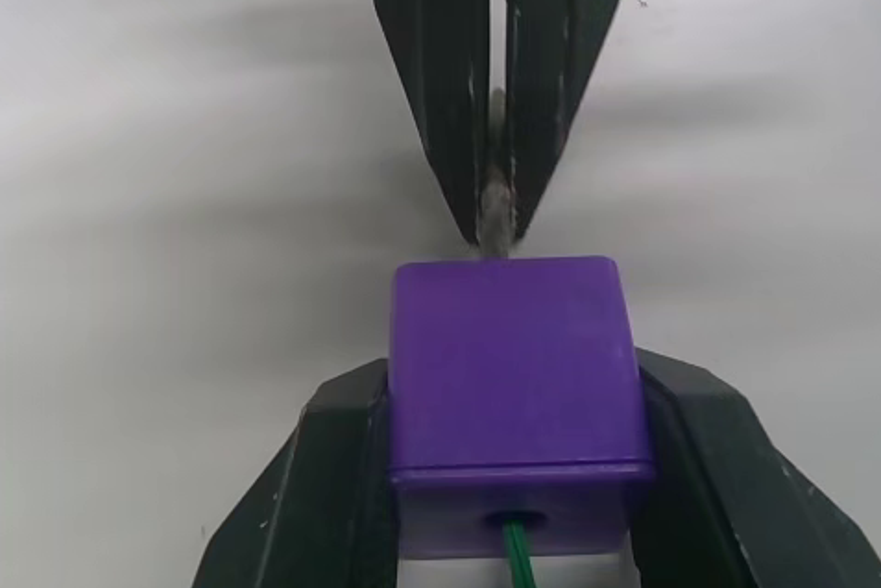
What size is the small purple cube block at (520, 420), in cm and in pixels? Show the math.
True span ≈ 3.2 cm
Edge pixels: (517, 259), (523, 523)
Span in pixels = √((523 − 517)² + (523 − 259)²) = 264 px
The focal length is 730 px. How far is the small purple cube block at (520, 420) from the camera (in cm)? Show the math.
Distance = focal length × true span / span in pixels = 730 × 3.2 / 264 = 8.8 cm
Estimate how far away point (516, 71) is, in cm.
9.9
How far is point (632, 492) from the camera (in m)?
0.078
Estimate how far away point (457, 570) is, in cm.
9.4
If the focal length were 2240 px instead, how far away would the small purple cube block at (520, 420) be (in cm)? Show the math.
Distance = focal length × true span / span in pixels = 2240 × 3.2 / 264 = 27.2 cm
